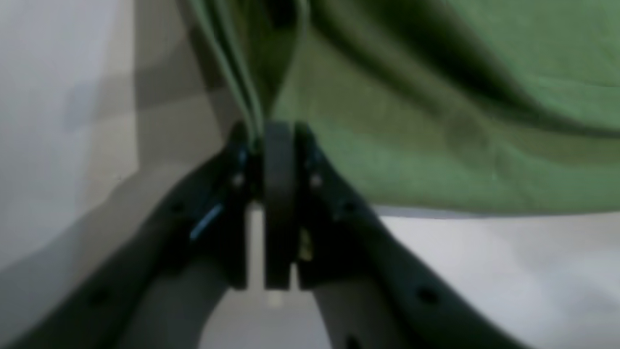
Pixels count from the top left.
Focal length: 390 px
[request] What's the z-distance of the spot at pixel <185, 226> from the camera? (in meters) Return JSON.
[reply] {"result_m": 0.076}
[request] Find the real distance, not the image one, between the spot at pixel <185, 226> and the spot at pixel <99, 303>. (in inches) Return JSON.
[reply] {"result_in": 0.9}
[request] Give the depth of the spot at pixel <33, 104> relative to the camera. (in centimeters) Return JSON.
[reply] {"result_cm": 11.4}
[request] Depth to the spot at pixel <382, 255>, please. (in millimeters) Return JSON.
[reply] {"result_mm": 73}
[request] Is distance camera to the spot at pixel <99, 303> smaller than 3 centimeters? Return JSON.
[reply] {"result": false}
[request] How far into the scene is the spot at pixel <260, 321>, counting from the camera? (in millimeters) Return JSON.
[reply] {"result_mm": 148}
